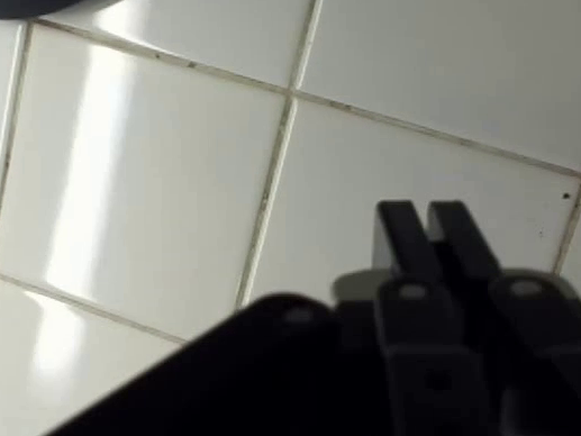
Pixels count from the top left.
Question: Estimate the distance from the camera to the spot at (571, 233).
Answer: 11.8 inches

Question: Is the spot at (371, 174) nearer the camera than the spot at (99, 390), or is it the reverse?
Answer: the spot at (371, 174)

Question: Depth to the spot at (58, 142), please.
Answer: 13.3 inches

